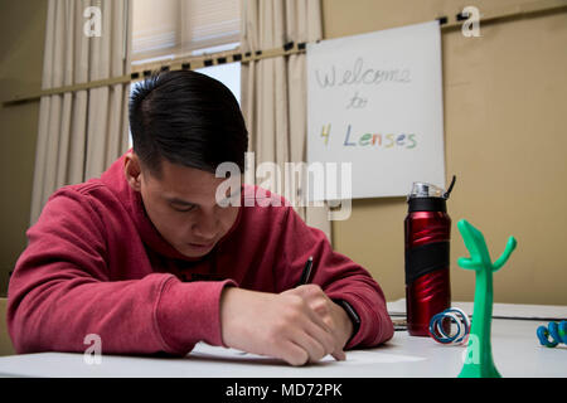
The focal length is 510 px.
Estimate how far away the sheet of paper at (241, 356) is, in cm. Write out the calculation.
Edges: (191, 351), (424, 357)
Real size ≈ 26.5 cm
Size in the image = √((424 − 191)² + (357 − 351)²) = 233 px
Depth = focal length × real size ÷ size in the image = 510 × 26.5 ÷ 233 = 58.0 cm
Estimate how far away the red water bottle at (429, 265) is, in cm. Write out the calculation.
Edges: (429, 184), (423, 337)
Real size ≈ 22.5 cm
Size in the image = √((429 − 423)² + (337 − 184)²) = 153 px
Depth = focal length × real size ÷ size in the image = 510 × 22.5 ÷ 153 = 75.0 cm
